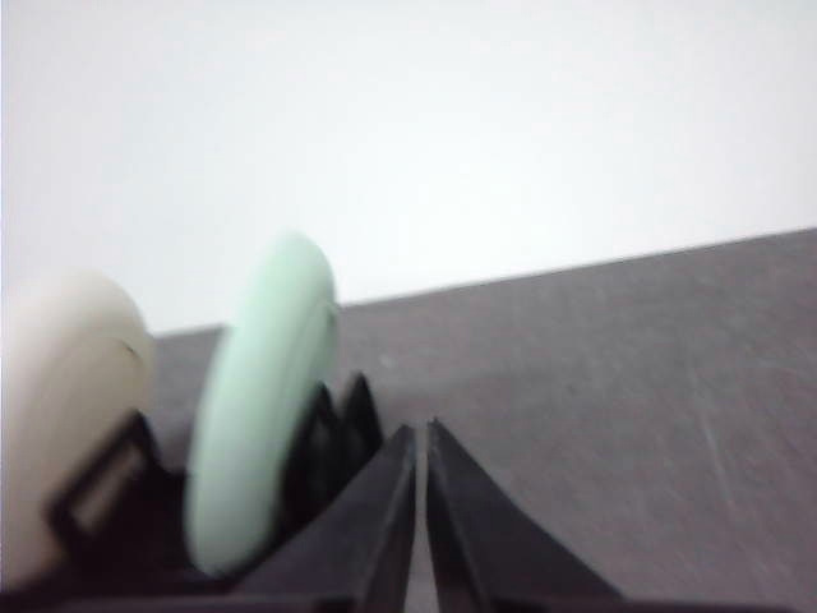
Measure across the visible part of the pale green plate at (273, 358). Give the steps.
True span ≈ 18.0 cm
Opposite edges: (201, 570), (311, 243)
Span in pixels = √((311 - 201)² + (570 - 243)²) = 345 px
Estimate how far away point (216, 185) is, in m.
0.732
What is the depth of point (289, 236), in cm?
31.6
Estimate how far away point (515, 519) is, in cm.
8.4
